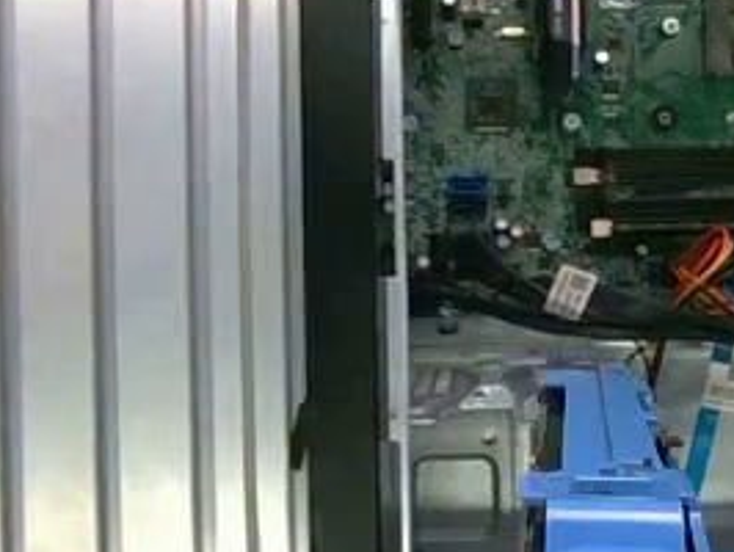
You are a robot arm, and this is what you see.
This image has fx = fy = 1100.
Please tell me the depth of the spot at (x=133, y=78) as seen from the camera. (Unit: centimeters) Leave out the unit.

47.9

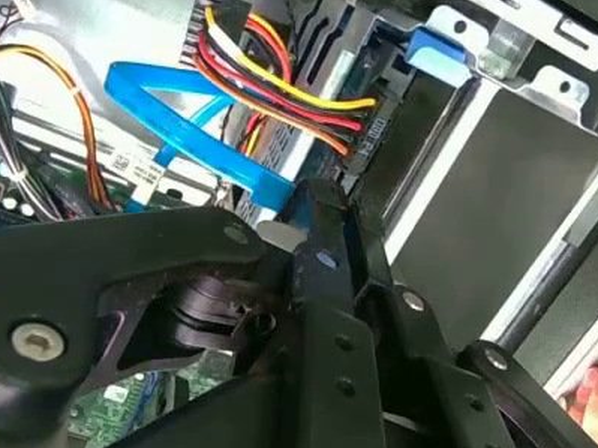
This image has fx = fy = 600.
Please tell me the depth of the spot at (x=382, y=156) as seen from the camera. (Unit: centimeters) Leave out the unit.

17.4

